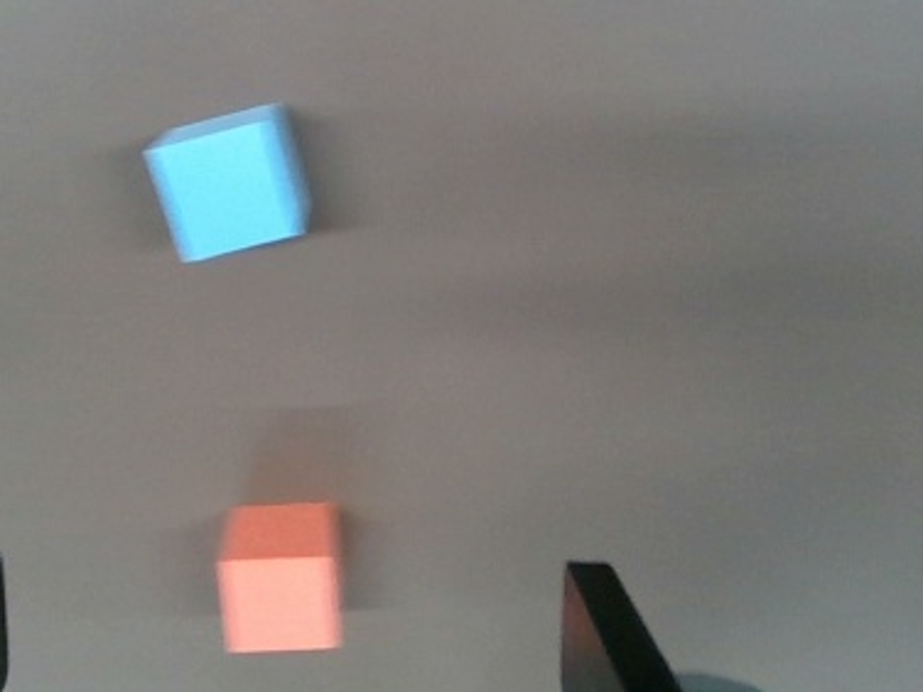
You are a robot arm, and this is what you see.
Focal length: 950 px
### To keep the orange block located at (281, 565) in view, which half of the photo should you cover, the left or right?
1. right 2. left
1

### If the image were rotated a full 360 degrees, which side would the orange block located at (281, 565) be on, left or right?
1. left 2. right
1

